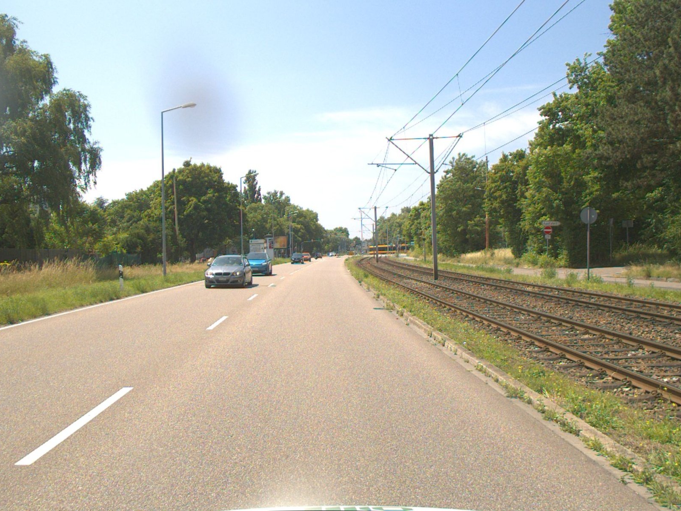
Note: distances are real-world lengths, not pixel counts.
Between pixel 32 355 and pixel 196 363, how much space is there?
108 inches

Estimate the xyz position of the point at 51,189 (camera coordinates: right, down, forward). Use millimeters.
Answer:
(-15171, -3303, 35704)

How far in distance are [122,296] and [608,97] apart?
29539 mm

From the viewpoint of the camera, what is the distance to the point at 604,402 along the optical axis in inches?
267

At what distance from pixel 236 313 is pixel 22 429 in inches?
441

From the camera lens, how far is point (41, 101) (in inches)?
1437

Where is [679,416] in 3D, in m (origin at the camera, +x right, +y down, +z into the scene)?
(2.91, 1.32, 6.01)

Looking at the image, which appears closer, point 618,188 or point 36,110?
point 36,110

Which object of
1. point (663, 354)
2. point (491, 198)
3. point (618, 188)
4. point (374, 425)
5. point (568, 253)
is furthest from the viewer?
point (491, 198)

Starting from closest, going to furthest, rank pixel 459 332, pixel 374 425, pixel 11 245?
pixel 374 425 < pixel 459 332 < pixel 11 245

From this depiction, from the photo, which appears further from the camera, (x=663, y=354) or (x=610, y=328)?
(x=610, y=328)

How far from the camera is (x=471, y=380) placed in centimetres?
830

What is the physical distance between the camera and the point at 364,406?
682cm

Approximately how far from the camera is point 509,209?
63.4 m

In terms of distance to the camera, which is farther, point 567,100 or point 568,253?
point 568,253

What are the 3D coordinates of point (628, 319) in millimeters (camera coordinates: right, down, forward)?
(5872, 1247, 14190)

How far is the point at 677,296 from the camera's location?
18911 mm

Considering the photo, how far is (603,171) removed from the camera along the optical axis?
3914 cm

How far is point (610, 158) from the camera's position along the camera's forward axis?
1418 inches

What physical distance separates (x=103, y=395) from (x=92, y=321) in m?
8.46

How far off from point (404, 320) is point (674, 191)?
80.1ft

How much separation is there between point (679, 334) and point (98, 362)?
952 centimetres

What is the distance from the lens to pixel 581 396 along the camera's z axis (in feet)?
23.7
